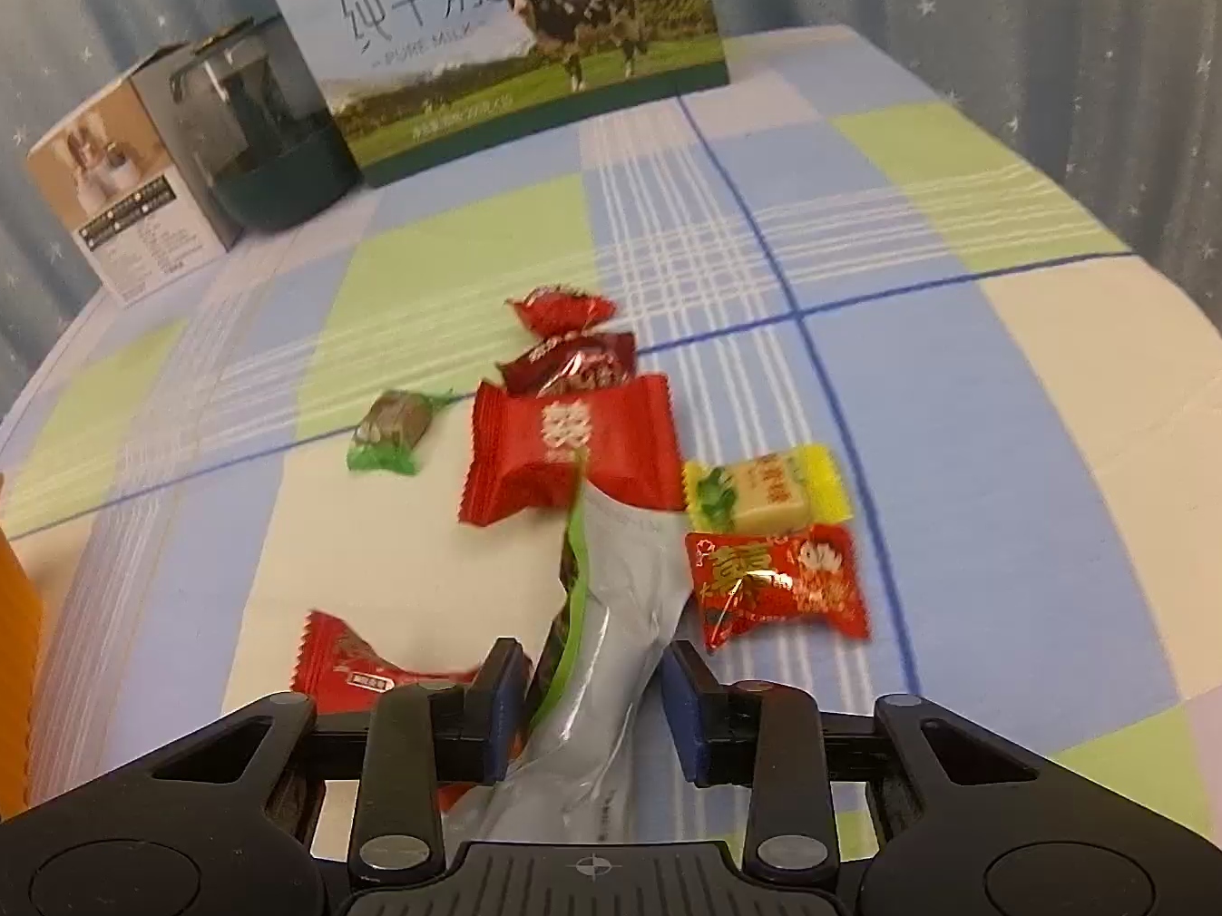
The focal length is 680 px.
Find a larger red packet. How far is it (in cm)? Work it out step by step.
Pixel: (531, 445)
Edges: (472, 454), (677, 443)
Apparent span = √((677 - 472)² + (454 - 443)²) = 205 px
Physical span ≈ 6.4 cm
Depth = focal length · physical span / apparent span = 680 · 6.4 / 205 = 21.2 cm
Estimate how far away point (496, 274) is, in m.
0.316
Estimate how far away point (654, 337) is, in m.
0.256
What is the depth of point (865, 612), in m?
0.169
